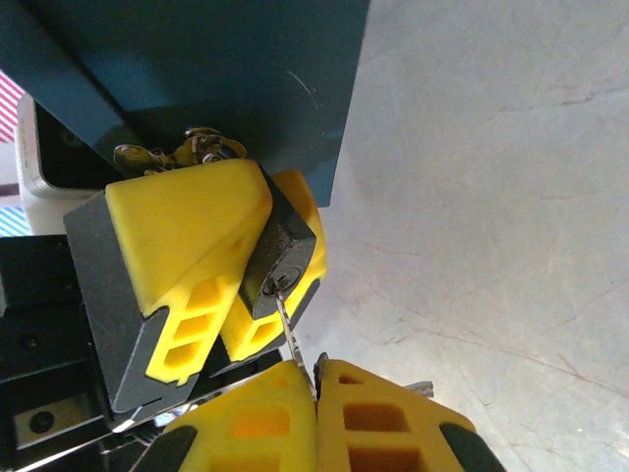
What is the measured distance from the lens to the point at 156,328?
0.276 ft

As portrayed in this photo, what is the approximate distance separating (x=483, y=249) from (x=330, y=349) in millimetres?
129

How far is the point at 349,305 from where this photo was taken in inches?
8.55

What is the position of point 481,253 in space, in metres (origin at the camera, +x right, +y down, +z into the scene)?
(0.063, 0.006, 0.140)

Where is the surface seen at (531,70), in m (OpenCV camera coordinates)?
(0.069, -0.052, 0.119)

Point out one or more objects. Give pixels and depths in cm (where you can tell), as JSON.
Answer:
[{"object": "table", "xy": [491, 197], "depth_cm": 13.5}, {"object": "round keyhole", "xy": [270, 286], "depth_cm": 9.7}, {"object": "silvery shackle", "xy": [182, 148]}]

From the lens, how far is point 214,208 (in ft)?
0.283

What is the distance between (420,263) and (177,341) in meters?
0.110

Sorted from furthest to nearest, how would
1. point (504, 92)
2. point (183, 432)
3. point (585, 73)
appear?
point (504, 92)
point (585, 73)
point (183, 432)

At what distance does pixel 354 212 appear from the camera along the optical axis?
20.6 centimetres

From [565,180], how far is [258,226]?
0.092 metres

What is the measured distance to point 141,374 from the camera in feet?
0.309

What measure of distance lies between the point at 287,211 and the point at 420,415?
52mm

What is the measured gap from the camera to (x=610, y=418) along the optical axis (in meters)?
0.109

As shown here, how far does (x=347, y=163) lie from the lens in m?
0.208

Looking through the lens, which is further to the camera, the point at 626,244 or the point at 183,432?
the point at 626,244

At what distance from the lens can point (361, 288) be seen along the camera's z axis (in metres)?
0.206

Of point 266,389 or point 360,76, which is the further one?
point 360,76
